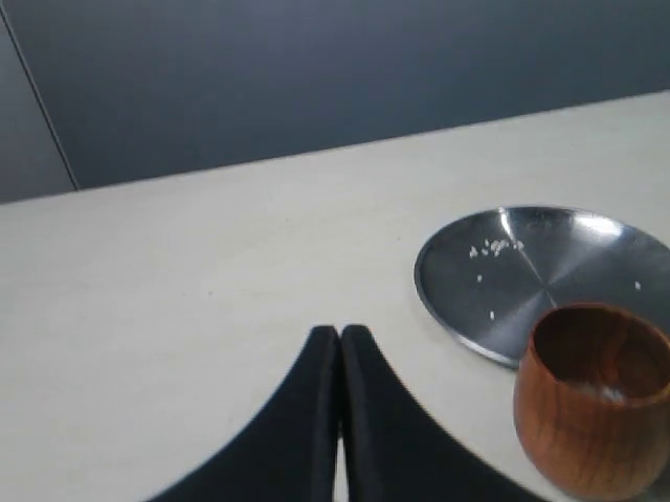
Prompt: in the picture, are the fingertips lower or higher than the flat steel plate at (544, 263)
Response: Lower.

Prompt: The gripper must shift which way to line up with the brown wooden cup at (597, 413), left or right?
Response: Right.

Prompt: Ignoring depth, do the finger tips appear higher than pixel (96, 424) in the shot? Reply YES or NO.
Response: YES.

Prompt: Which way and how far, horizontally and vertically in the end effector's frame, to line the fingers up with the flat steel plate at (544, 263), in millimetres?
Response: 175 millimetres right and 107 millimetres down.

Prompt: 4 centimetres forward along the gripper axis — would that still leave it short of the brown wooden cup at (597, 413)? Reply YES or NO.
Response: YES.

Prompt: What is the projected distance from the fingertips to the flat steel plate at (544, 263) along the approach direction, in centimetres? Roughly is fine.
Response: Approx. 29 centimetres.

